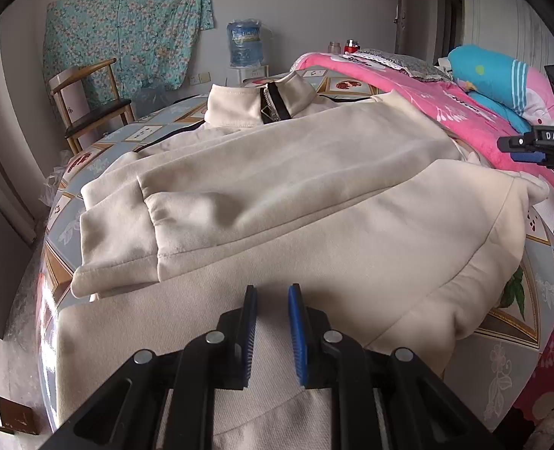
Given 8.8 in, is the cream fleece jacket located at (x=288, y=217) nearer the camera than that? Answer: Yes.
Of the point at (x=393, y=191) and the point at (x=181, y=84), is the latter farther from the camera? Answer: Yes.
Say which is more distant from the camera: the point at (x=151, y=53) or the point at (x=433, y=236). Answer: The point at (x=151, y=53).
